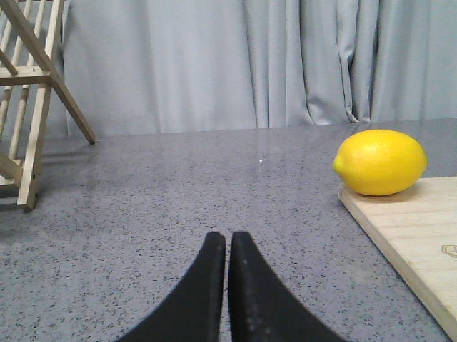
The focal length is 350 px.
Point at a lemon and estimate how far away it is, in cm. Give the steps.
Pixel: (380, 161)
Edge pixels: (380, 130), (380, 195)
Size in the image = 195 − 130 = 65 px
Actual size ≈ 6.3 cm
Depth = focal length × actual size ÷ size in the image = 350 × 6.3 ÷ 65 = 33.9 cm
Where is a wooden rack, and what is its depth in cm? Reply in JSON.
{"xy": [28, 93], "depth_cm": 47.1}
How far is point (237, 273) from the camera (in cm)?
9.2
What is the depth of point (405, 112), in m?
0.736
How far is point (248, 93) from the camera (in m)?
0.693
